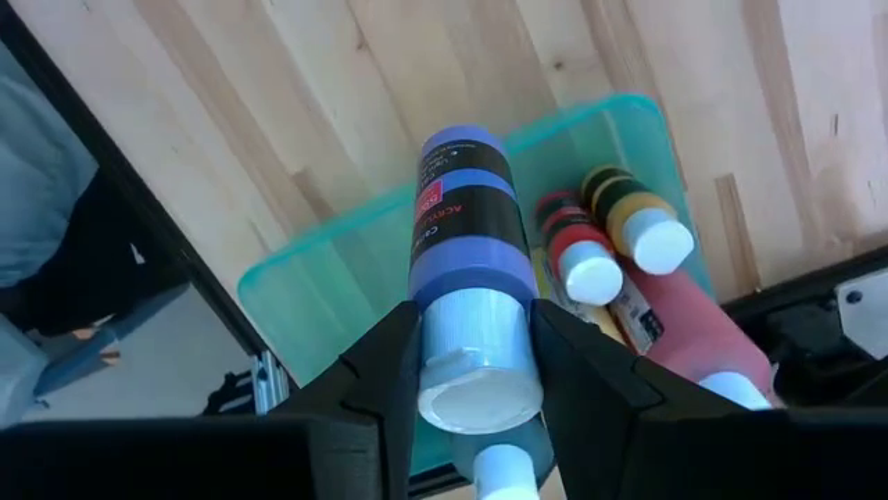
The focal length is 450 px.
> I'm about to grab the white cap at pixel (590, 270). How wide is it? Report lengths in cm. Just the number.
2.6
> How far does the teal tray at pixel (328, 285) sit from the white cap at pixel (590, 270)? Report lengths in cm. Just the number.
20.0
